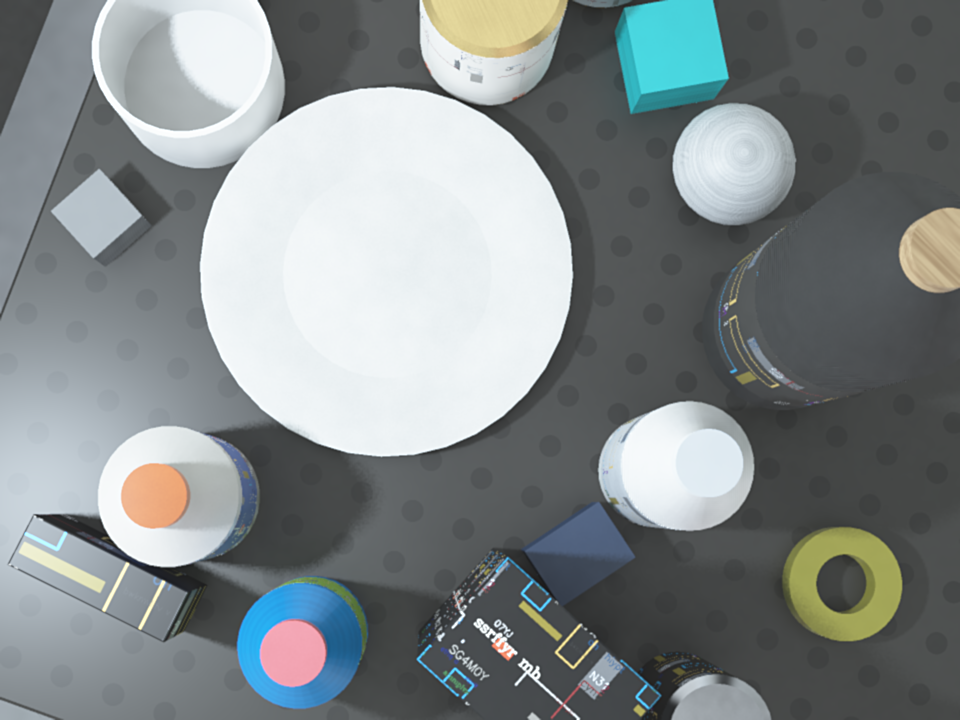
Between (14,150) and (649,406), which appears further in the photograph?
(14,150)

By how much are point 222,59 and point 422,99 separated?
0.374 feet

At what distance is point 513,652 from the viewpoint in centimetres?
76.6

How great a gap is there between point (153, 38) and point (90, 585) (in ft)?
1.000

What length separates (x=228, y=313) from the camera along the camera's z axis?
933 millimetres

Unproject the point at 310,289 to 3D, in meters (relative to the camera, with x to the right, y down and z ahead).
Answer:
(-0.093, -0.039, 0.948)

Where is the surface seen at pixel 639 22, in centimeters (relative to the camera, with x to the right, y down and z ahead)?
(8.5, -17.9, 92.2)

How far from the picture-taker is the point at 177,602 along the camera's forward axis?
862mm

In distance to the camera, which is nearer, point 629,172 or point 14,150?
point 629,172

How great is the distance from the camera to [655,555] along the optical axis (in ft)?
3.102

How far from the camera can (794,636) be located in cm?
94.4

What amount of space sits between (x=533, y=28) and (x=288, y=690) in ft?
1.124

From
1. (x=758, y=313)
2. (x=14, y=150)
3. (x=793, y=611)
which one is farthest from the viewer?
(x=14, y=150)

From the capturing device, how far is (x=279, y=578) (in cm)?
93.8

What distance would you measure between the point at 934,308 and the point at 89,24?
1309 mm

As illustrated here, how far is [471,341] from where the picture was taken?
3.108 feet

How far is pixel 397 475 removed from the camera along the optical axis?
94.5cm
